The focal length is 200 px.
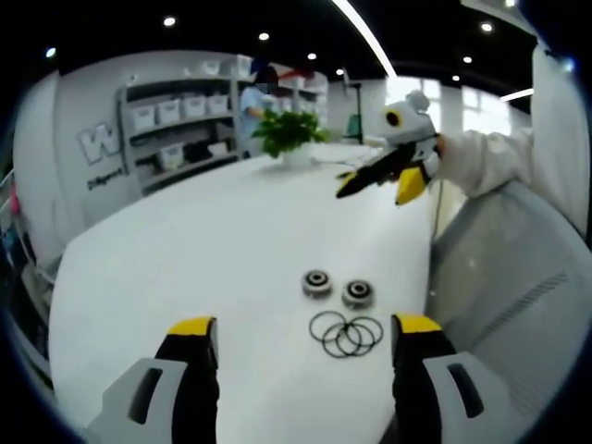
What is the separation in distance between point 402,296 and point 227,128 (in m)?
3.078

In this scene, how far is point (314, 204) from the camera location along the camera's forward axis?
525 millimetres

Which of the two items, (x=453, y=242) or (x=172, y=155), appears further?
(x=172, y=155)

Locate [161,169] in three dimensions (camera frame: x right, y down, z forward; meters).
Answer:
(-1.674, -0.697, 1.863)

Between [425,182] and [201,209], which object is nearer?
[425,182]

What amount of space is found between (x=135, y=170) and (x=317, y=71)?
437.3cm

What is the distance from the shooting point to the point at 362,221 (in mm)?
428

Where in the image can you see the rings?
(347, 336)

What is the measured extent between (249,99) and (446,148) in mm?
1900

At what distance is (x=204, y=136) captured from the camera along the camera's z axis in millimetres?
2338

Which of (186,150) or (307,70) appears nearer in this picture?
(186,150)

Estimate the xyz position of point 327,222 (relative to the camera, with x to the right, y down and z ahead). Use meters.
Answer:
(0.060, -0.012, 0.435)

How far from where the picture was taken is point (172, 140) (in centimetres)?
199.7

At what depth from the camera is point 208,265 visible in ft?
1.055

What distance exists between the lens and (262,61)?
2678 millimetres

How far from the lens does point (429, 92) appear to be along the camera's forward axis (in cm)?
303.5

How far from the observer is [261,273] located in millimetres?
300

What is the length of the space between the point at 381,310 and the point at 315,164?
89.6 centimetres
